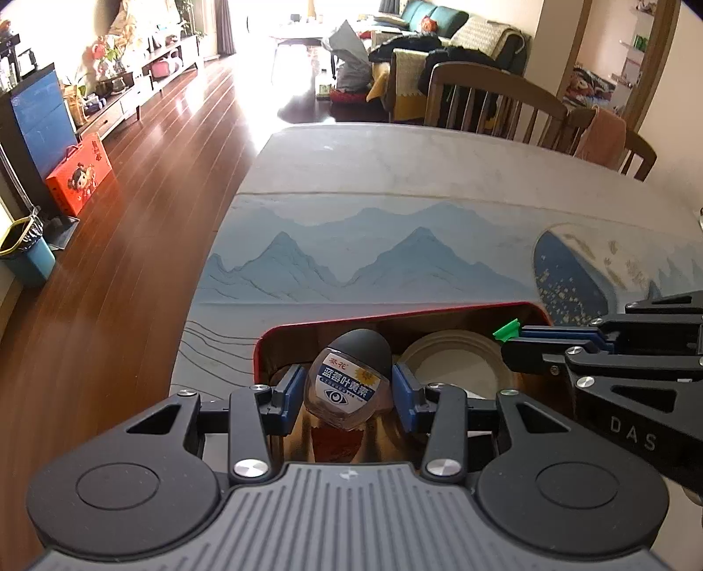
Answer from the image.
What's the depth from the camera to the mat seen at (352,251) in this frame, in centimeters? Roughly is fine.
Seen from the camera, the mat seen at (352,251) lies at a depth of 29 cm.
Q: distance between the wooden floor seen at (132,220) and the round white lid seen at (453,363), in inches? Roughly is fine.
In the real scene, the wooden floor seen at (132,220) and the round white lid seen at (453,363) are separated by 67 in, point to point.
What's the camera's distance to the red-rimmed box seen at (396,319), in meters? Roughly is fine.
Relative to the camera, the red-rimmed box seen at (396,319) sits at a depth of 0.19 m.
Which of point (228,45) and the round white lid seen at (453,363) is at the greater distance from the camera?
Of point (228,45) and the round white lid seen at (453,363), the more distant from the viewpoint is point (228,45).
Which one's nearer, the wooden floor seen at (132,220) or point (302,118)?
Weighing the wooden floor seen at (132,220) against point (302,118) for camera distance, the nearer is the wooden floor seen at (132,220).
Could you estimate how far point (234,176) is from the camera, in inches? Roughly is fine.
The camera sees point (234,176) at a depth of 64 in.
